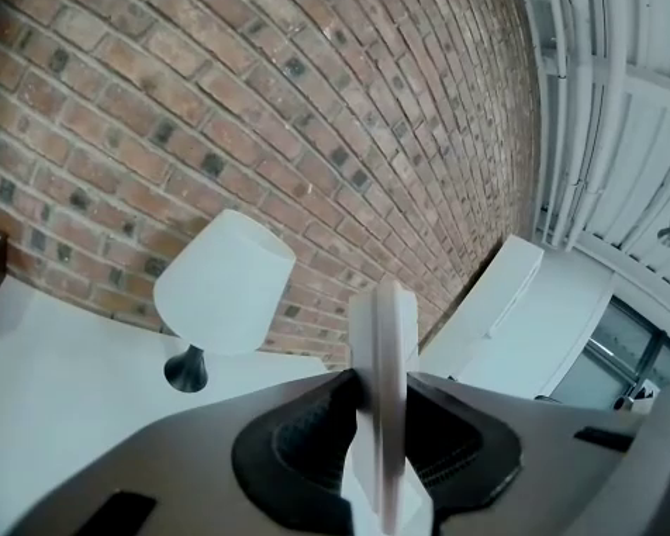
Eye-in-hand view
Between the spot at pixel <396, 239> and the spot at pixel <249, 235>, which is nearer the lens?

The spot at pixel <249, 235>.

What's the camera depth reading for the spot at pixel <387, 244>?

Approx. 27.1 in.

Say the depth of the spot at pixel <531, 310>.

Approx. 64.9 in.

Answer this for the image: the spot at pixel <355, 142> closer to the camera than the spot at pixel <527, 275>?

Yep.

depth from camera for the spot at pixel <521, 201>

Approx. 45.7 in.

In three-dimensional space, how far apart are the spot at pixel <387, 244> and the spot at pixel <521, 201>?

Approx. 52.6 in.

